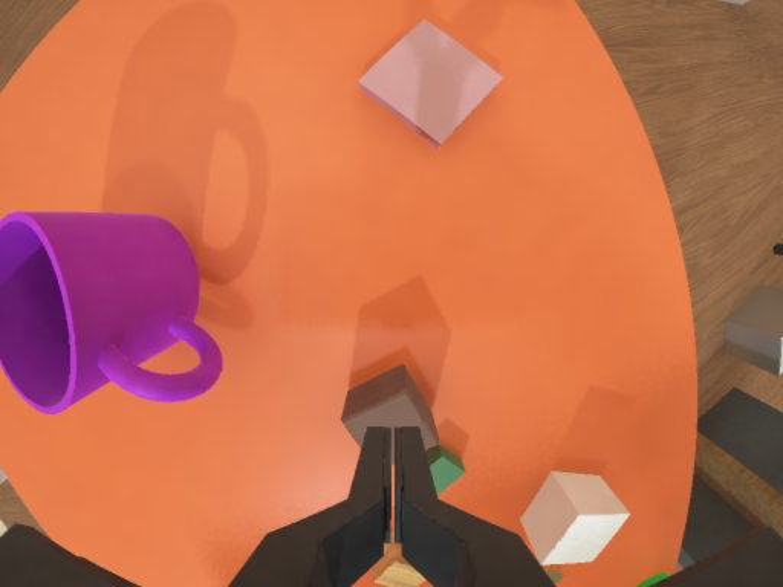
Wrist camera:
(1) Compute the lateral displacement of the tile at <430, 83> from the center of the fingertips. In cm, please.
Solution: 1.6 cm right.
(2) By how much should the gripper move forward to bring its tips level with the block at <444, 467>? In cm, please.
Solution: 6.7 cm.
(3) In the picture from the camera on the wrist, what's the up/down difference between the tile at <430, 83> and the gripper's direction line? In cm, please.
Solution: 12.6 cm up.
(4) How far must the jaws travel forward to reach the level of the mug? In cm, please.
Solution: 1.0 cm.
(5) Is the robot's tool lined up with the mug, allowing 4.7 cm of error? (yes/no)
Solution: No.
